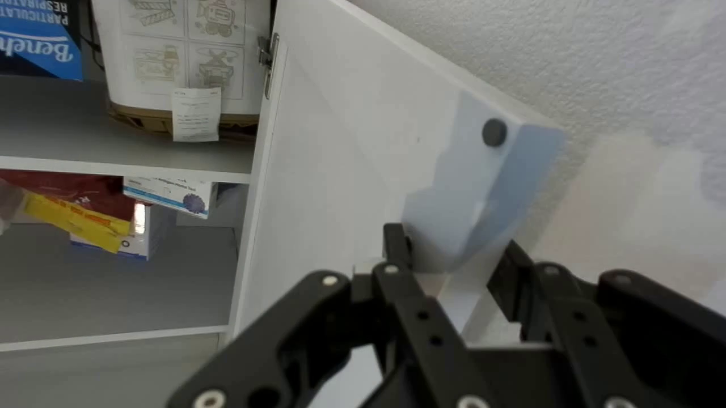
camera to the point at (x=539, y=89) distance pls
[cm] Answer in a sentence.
The camera sees the point at (x=539, y=89) at a depth of 22.2 cm.
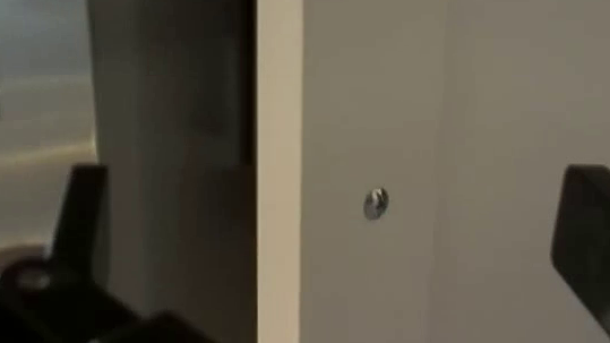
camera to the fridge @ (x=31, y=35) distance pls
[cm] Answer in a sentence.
The camera sees the fridge @ (x=31, y=35) at a depth of 25.2 cm.
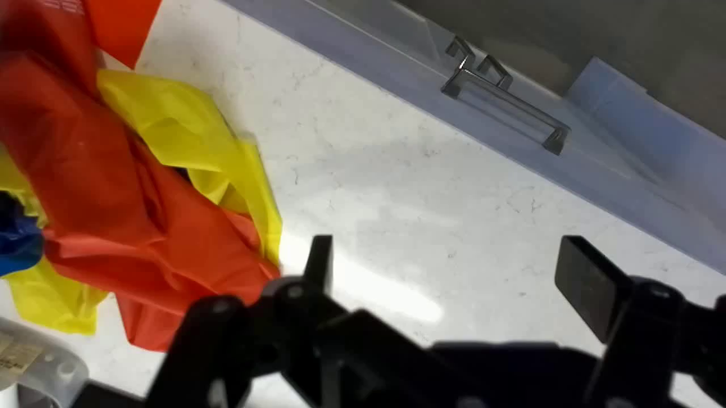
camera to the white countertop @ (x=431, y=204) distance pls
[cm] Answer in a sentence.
The camera sees the white countertop @ (x=431, y=204) at a depth of 32.7 cm.
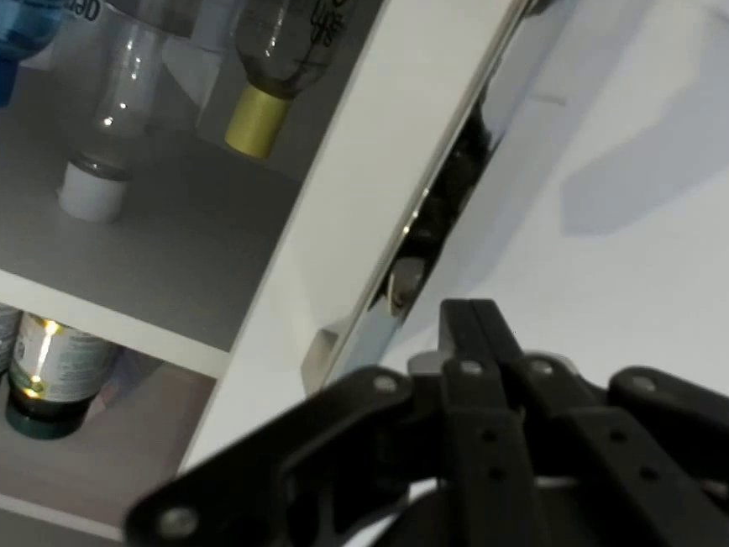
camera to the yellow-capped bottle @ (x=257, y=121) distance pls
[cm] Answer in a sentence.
The camera sees the yellow-capped bottle @ (x=257, y=121) at a depth of 32.4 cm.
